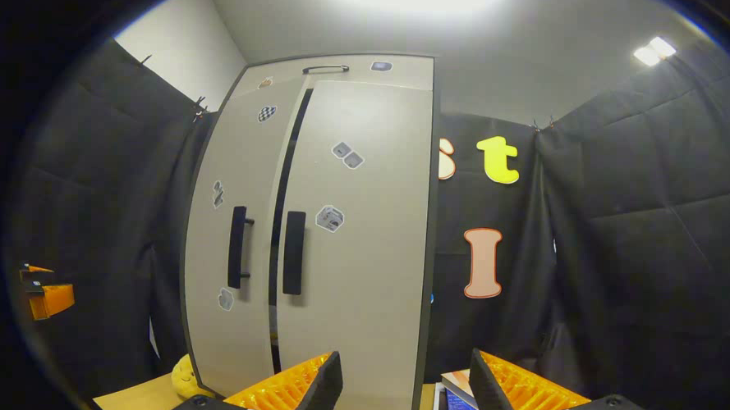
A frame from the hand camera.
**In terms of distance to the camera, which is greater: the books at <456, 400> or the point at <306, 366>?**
The books at <456, 400>

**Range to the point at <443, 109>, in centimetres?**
126.3 centimetres

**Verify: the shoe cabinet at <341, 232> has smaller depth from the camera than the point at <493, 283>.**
Yep

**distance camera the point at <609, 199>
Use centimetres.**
58.3 centimetres

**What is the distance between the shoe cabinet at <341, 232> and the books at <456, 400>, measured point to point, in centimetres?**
62.0 centimetres

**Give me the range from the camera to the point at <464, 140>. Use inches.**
46.1 inches

